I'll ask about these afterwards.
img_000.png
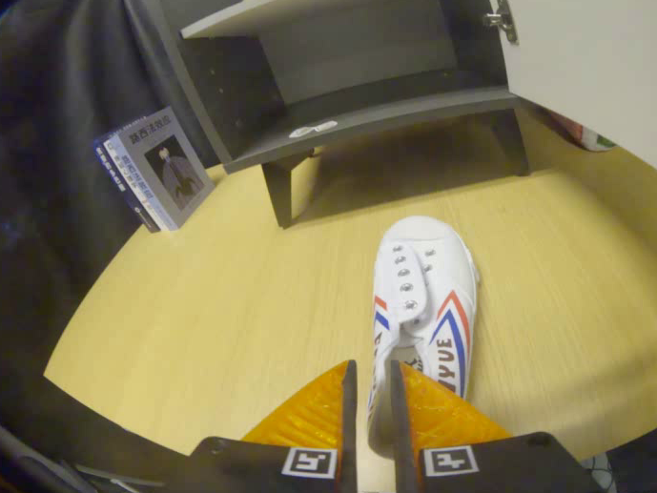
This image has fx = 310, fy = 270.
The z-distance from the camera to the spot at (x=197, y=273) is 0.36 m.
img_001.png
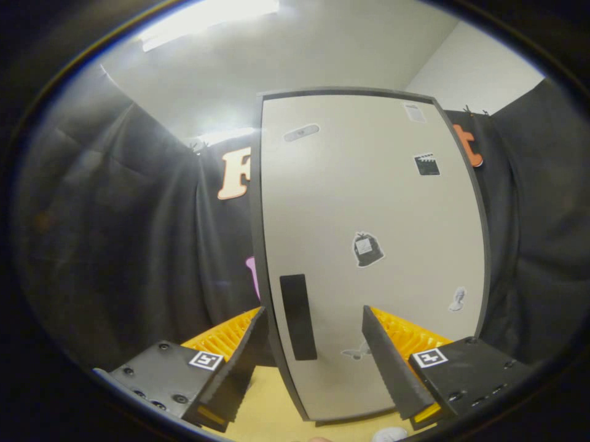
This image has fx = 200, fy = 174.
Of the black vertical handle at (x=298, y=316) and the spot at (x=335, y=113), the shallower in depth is the black vertical handle at (x=298, y=316).
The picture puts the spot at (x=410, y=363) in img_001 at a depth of 0.06 m.
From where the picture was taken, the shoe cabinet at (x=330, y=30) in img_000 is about 0.36 m away.
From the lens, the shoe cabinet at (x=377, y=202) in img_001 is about 0.23 m away.
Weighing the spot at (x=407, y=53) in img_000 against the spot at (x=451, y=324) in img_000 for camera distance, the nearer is the spot at (x=451, y=324) in img_000.
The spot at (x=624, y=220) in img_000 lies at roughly 0.20 m from the camera.
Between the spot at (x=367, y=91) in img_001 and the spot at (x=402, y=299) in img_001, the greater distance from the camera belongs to the spot at (x=367, y=91) in img_001.
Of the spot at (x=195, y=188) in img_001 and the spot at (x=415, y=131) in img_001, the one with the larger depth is the spot at (x=195, y=188) in img_001.
